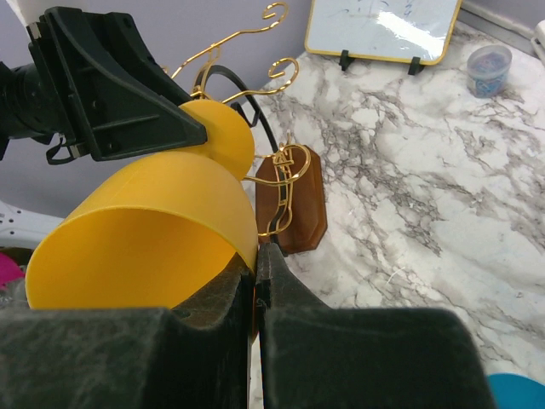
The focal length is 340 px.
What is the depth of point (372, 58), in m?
0.652
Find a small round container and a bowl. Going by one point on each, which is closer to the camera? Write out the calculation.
Small round container: pixel (490, 68), depth ≈ 51.2 cm
Bowl: pixel (145, 246), depth ≈ 16.2 cm
Depths: 16.2 < 51.2
Answer: bowl
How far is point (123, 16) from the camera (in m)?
0.252
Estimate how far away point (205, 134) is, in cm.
23.5
